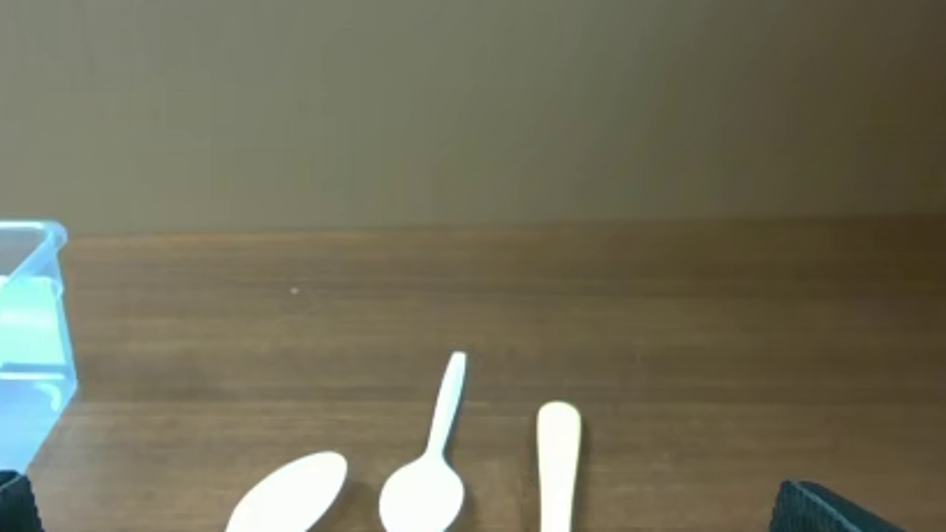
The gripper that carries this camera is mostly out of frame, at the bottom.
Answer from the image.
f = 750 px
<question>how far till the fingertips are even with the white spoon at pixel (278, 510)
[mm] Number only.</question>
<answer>188</answer>
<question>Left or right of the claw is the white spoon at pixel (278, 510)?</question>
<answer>left</answer>
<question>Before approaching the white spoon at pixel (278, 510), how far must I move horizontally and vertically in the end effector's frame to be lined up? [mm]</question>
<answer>58 left and 184 down</answer>
